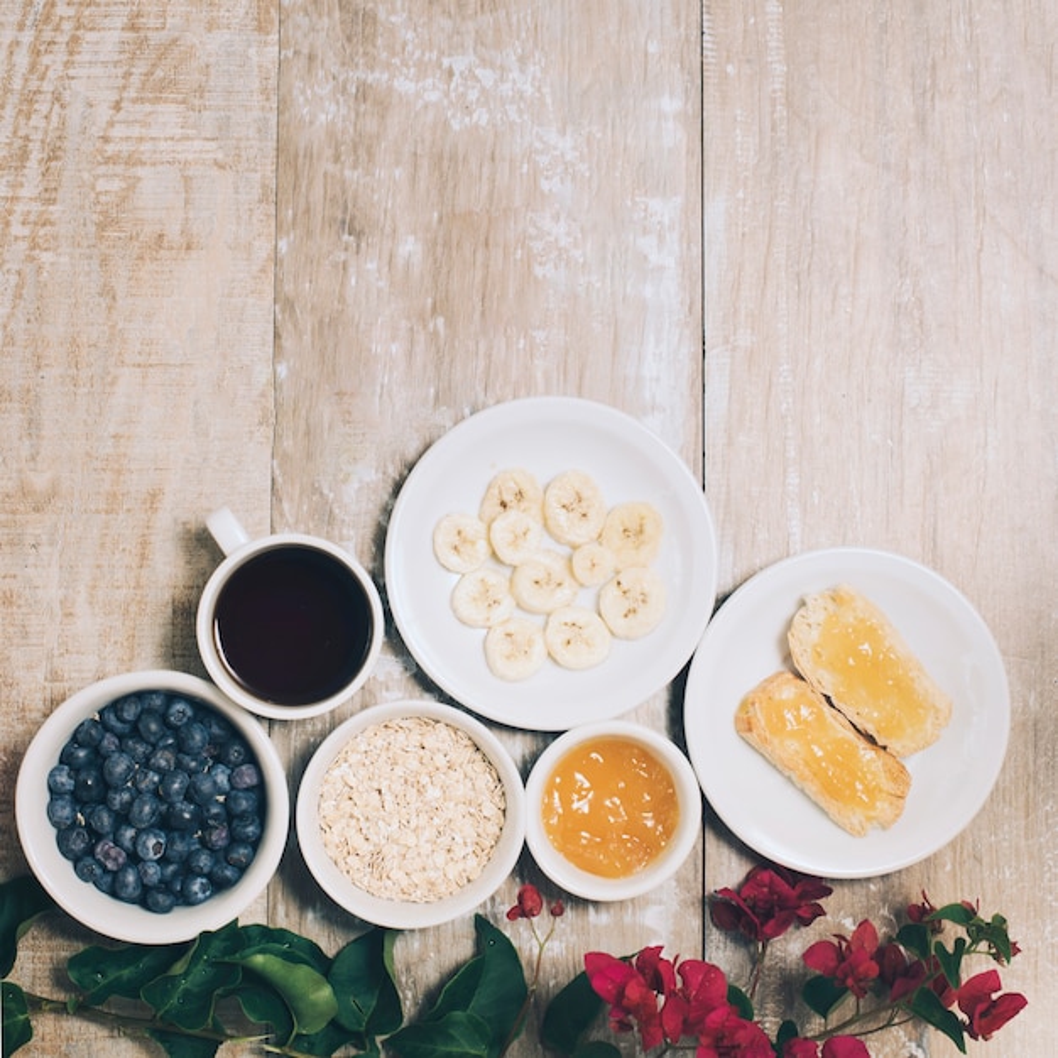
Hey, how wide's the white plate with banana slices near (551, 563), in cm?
17.8 cm.
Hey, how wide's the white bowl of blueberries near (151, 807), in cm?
13.8 cm.
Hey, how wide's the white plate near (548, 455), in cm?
17.7 cm.
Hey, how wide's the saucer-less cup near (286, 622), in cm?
9.6 cm.
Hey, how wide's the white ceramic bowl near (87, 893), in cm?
13.7 cm.
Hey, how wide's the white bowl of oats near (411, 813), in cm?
12.1 cm.
